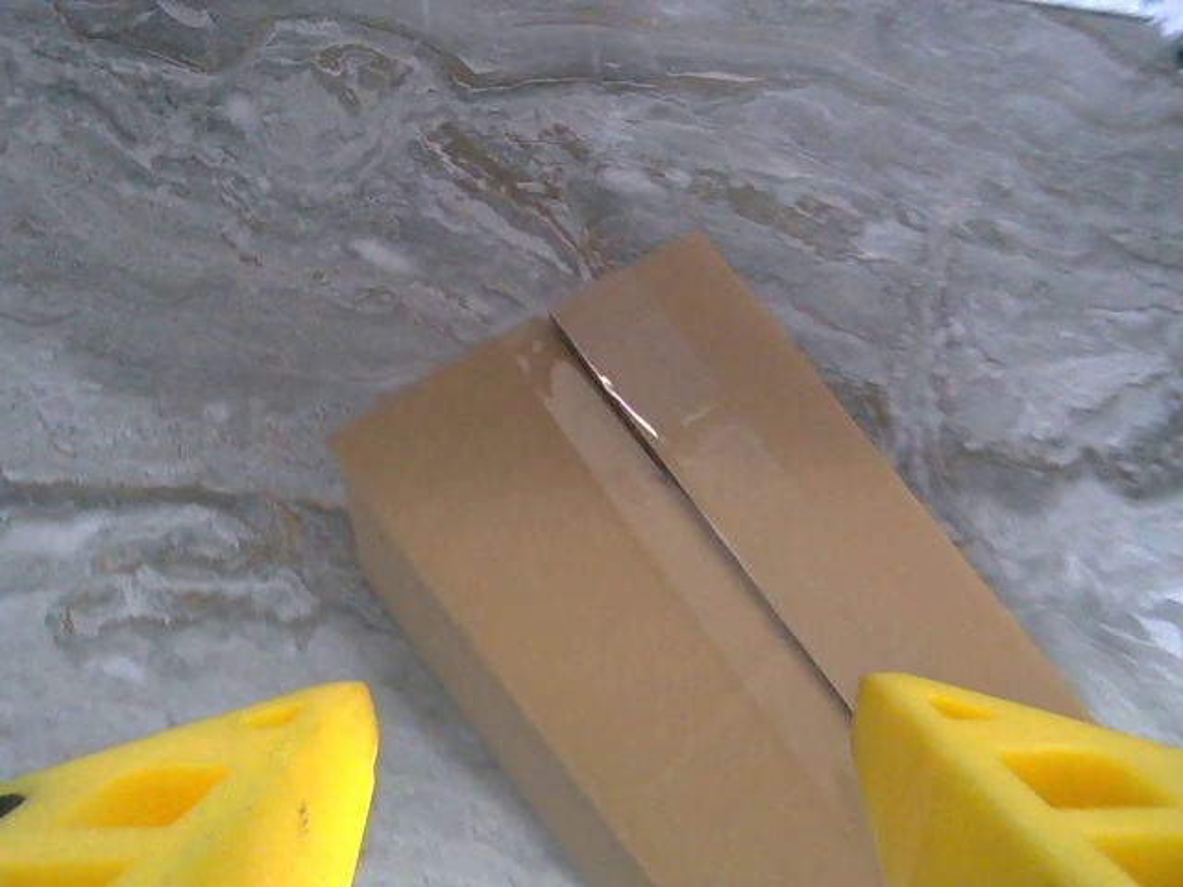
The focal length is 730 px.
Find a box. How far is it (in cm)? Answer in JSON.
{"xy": [634, 534], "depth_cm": 19.2}
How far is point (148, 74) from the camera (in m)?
0.379
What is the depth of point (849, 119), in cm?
50.0
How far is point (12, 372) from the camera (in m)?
0.319
